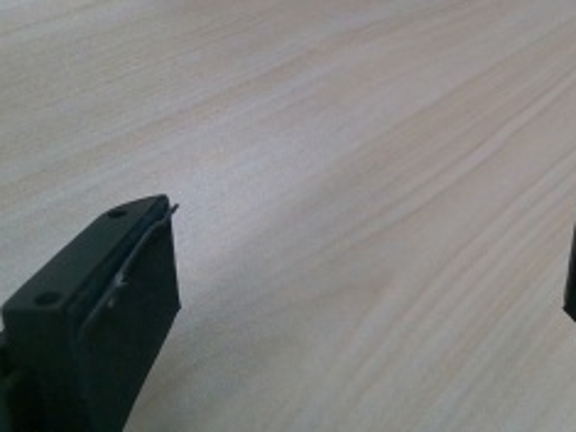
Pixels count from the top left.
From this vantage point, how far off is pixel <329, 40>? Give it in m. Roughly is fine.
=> 0.19 m
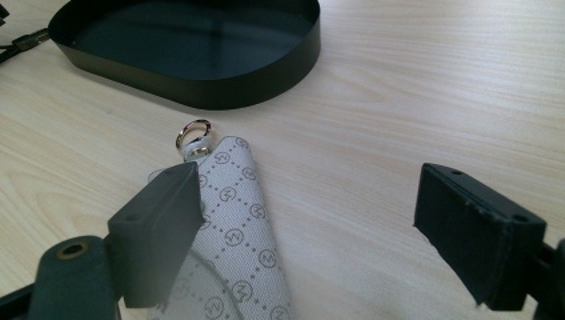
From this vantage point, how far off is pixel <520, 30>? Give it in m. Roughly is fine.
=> 0.23 m
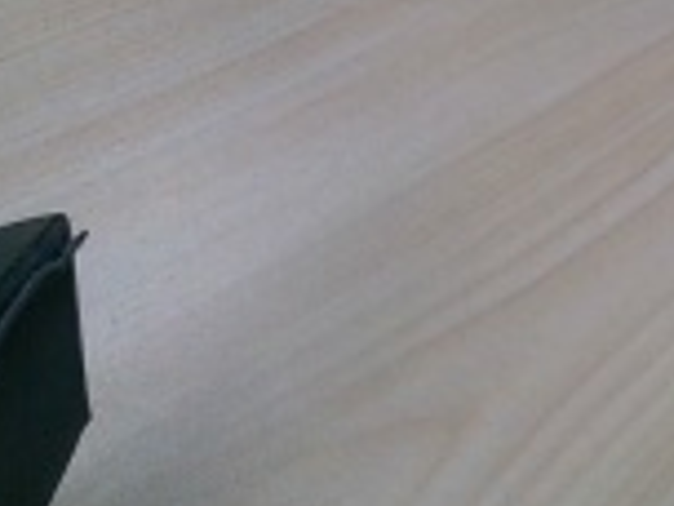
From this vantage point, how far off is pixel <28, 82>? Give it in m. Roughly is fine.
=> 0.16 m
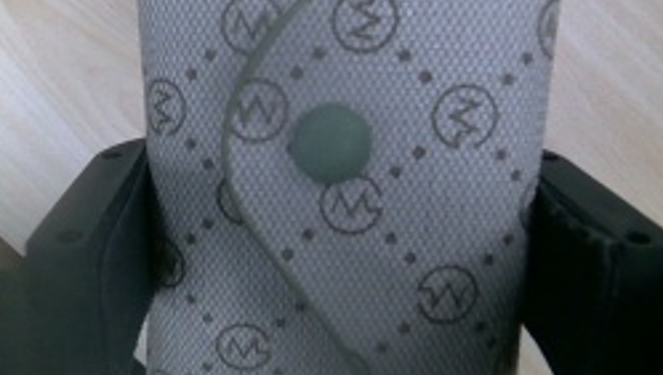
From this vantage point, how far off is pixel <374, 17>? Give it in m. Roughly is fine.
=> 0.07 m
